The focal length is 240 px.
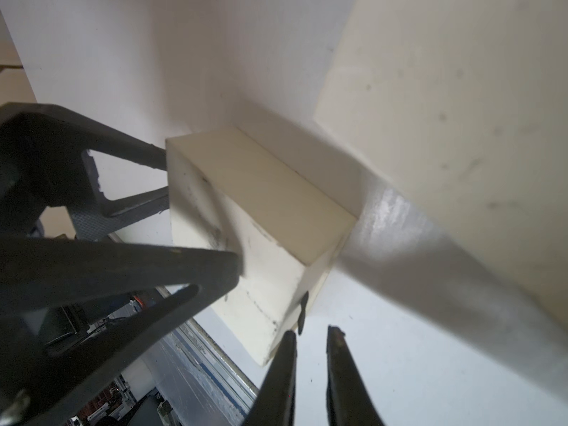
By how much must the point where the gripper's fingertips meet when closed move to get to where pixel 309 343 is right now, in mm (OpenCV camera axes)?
(7, 22, 45)

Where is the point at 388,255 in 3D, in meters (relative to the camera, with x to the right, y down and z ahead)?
(0.040, 0.015, 0.088)

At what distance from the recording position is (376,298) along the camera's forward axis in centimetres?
9.8

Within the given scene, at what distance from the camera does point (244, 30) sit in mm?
90

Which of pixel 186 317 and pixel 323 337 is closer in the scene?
pixel 186 317

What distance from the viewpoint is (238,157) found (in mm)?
100

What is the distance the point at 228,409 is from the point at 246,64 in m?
0.345

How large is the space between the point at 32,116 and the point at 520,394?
0.724ft

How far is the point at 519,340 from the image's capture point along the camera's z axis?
68mm

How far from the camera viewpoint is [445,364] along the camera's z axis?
0.287ft

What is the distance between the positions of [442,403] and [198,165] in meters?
0.133

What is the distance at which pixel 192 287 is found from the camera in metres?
0.094

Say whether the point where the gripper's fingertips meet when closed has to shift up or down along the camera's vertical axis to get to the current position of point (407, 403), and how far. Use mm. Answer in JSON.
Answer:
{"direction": "down", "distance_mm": 33}

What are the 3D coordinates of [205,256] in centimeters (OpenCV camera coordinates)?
(-2.8, 1.4, 8.8)

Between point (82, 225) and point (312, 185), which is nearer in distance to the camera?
point (312, 185)

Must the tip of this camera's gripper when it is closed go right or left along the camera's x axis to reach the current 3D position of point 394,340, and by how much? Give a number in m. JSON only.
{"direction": "right", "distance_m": 0.039}

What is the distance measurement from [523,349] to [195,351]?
33.3cm

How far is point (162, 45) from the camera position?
0.125m

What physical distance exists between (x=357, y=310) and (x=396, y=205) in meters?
0.052

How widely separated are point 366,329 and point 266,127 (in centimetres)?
9.6

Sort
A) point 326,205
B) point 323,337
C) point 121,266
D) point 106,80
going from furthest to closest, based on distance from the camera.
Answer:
point 106,80
point 323,337
point 326,205
point 121,266

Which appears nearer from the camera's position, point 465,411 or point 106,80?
point 465,411

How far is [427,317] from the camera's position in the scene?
86 millimetres

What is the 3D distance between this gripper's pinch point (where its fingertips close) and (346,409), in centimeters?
3.6

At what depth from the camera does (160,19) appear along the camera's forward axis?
11.9 cm

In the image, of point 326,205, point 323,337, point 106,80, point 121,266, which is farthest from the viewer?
point 106,80

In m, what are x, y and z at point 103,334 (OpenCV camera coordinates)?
(-0.067, 0.042, 0.096)
